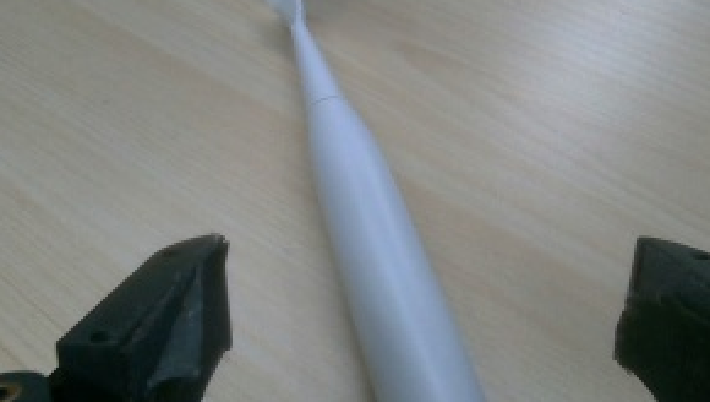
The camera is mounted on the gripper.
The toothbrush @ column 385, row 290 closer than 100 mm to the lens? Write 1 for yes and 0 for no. 0
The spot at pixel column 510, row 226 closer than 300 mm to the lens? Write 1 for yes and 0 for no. 1
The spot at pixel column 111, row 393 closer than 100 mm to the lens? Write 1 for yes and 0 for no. 1
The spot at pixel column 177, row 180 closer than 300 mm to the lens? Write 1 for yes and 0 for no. 1
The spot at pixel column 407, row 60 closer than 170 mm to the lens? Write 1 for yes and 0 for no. 0
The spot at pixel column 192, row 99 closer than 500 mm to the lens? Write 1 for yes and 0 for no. 1
